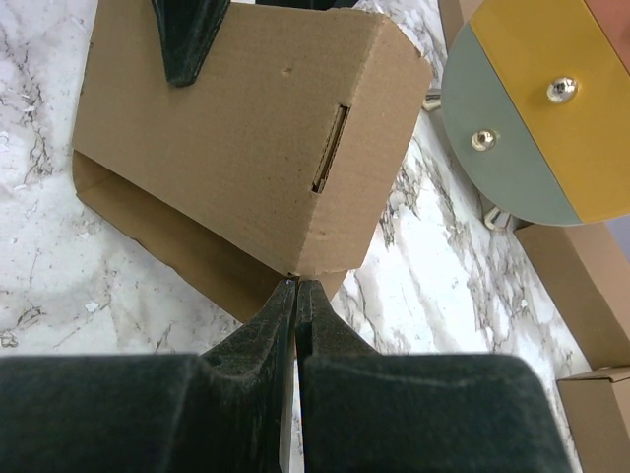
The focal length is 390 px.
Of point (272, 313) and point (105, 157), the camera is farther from point (105, 157).
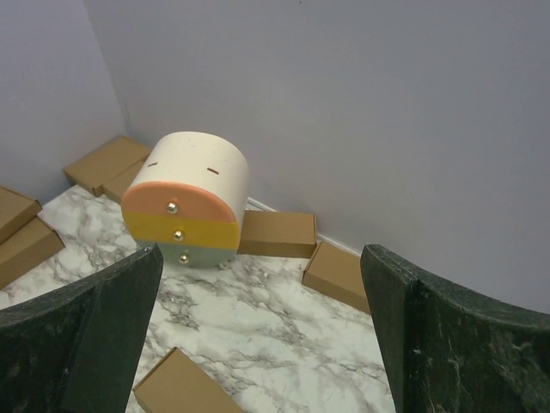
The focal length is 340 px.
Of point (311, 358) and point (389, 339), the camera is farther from point (311, 358).
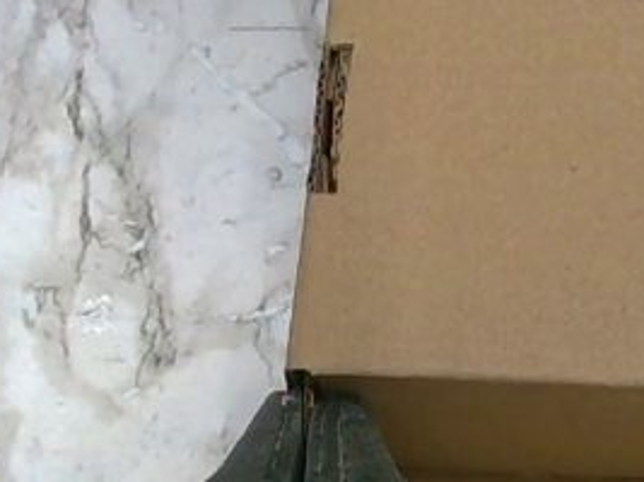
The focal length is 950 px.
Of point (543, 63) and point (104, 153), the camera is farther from point (104, 153).
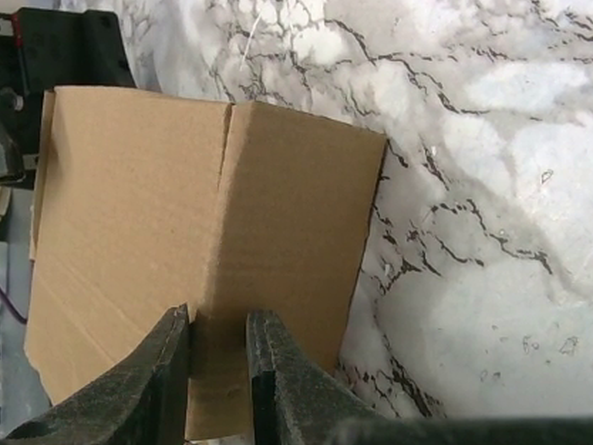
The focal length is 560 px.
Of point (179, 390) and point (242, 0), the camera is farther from point (242, 0).
